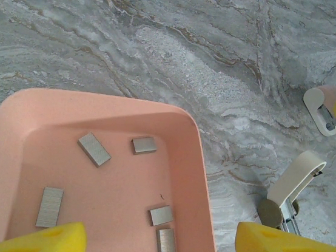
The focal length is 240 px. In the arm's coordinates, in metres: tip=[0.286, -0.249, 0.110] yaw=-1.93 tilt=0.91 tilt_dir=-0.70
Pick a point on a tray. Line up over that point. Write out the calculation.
Tray: at (198, 146)
Where the gripper would land: (110, 239)
Gap right in the picture: about 0.050 m
Gap up in the picture: about 0.064 m
Picture right, in the arm's axes = (cos(yaw), sin(yaw)) = (cos(-1.93), sin(-1.93)) = (-0.352, -0.936)
Picture up, in the arm's axes = (-sin(yaw), cos(yaw)) = (0.936, -0.352)
Move = gap right * picture right + gap up * picture up = 0.050 * (-0.352, -0.936) + 0.064 * (0.936, -0.352) = (0.042, -0.069) m
Goal = tip + move = (0.286, -0.249) + (0.042, -0.069) = (0.328, -0.318) m
Distance to move = sqrt(0.042^2 + (-0.069)^2) = 0.081 m
Already lined up (within 0.02 m)? 0.081 >= 0.02, so no
